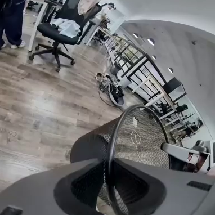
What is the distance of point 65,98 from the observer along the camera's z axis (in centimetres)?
90.1

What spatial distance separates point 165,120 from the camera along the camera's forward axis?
3.49 metres

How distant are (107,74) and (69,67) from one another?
993 millimetres

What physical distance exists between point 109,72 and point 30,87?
6.320ft

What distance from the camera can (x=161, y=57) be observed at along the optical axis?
5624 mm

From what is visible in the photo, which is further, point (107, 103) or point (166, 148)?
point (107, 103)

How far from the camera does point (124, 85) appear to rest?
220.4cm

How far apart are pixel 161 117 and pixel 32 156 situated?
319.3 centimetres

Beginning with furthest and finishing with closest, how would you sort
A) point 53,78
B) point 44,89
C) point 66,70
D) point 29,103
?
point 66,70, point 53,78, point 44,89, point 29,103

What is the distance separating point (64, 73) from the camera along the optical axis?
1.11 metres

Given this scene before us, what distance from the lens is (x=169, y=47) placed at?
427.1cm

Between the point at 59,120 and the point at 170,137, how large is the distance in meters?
4.05

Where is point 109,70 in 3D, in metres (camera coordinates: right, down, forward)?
(0.058, -1.117, 2.441)

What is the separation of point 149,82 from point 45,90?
2.96 metres

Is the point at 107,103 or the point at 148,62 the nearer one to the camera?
the point at 107,103

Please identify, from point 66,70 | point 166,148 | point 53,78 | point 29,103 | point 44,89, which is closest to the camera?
point 166,148

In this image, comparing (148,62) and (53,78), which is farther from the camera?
(148,62)

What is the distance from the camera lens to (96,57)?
2418mm

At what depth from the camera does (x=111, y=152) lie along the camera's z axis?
0.10 meters

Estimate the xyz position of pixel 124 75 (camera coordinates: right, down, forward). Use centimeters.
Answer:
(45.3, -85.1, 218.8)

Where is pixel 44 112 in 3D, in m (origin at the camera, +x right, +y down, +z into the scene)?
(-0.562, 0.033, 0.659)

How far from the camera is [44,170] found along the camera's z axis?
41.1 cm

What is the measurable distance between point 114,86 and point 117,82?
0.281 ft
